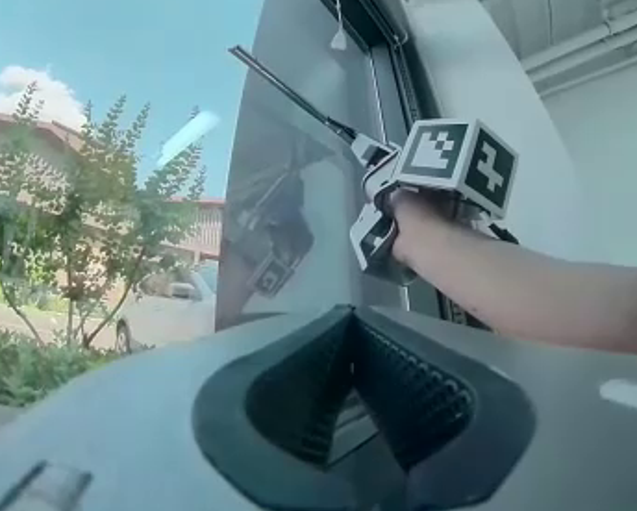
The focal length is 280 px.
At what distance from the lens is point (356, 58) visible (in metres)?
0.61

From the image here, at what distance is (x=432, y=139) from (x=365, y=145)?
0.365ft

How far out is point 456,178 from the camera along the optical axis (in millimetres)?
187

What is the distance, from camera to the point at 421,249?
9.61 inches

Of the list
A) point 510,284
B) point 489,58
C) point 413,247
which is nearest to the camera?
point 510,284

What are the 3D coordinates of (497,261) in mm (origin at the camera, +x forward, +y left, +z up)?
(203, -142, -12)

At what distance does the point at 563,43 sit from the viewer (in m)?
1.08

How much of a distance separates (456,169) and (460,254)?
0.07m

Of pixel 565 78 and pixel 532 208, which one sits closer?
pixel 532 208

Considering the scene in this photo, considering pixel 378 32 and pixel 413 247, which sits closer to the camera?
pixel 413 247

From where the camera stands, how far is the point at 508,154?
0.640 feet

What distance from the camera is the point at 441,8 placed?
1.875ft

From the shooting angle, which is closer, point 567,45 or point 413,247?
point 413,247

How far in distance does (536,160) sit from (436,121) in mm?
391

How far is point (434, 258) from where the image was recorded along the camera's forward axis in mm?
235

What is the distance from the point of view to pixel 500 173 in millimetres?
196

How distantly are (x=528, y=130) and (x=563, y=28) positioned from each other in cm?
214.1

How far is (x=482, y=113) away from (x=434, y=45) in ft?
0.96

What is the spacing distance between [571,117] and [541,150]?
1993mm

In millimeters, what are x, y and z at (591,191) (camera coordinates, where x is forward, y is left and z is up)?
(1380, -1865, 305)

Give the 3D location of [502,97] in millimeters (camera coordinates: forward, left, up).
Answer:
(468, -412, 330)

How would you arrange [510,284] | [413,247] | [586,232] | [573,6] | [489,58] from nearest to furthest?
[510,284], [413,247], [586,232], [489,58], [573,6]

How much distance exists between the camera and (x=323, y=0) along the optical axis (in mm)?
504
